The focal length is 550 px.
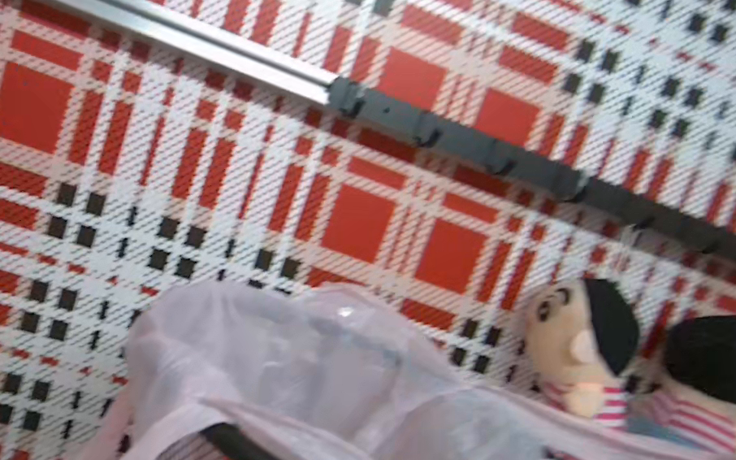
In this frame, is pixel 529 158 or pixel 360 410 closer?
pixel 360 410

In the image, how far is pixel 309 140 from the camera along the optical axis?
585mm

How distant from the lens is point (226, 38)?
51.2 cm

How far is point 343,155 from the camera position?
0.602 metres

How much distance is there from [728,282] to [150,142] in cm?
68.1

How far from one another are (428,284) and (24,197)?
449 mm

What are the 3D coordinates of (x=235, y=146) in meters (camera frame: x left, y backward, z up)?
(0.140, -0.559, 0.082)

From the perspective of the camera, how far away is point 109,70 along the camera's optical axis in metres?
0.498

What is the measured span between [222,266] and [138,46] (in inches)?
9.12

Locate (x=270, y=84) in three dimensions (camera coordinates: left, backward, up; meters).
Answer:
(0.099, -0.533, 0.136)

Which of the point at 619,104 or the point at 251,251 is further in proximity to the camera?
the point at 619,104

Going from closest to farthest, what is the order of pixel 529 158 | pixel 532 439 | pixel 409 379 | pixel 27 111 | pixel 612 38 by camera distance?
pixel 532 439 < pixel 409 379 < pixel 27 111 < pixel 529 158 < pixel 612 38

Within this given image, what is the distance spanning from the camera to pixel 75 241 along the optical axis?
51.3cm

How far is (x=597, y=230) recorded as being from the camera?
0.714 meters

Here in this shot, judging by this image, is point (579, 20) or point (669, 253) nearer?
point (579, 20)

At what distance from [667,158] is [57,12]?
67.0cm

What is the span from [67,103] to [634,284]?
26.06 inches

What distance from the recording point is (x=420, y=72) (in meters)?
0.606

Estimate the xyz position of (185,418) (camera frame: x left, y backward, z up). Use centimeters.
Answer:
(6.5, -18.8, -6.3)

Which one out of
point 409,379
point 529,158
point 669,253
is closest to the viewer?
point 409,379

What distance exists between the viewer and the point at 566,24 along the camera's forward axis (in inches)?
25.56

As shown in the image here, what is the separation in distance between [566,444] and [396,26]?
0.395 meters

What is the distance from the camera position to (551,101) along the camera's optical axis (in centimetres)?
65.9
